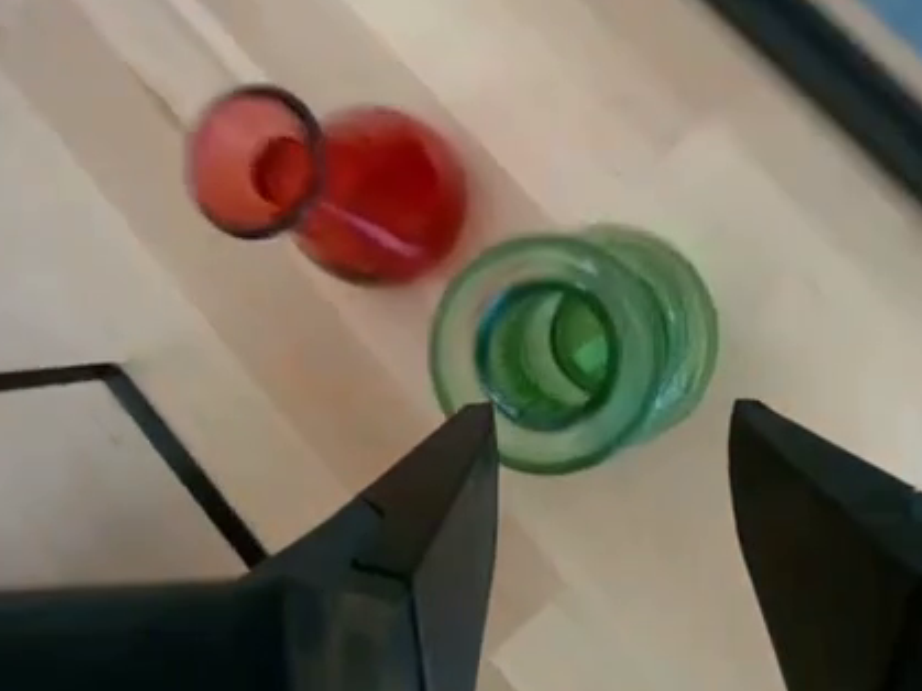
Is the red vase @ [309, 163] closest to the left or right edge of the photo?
left
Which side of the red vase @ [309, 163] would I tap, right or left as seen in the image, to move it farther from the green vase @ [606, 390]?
right
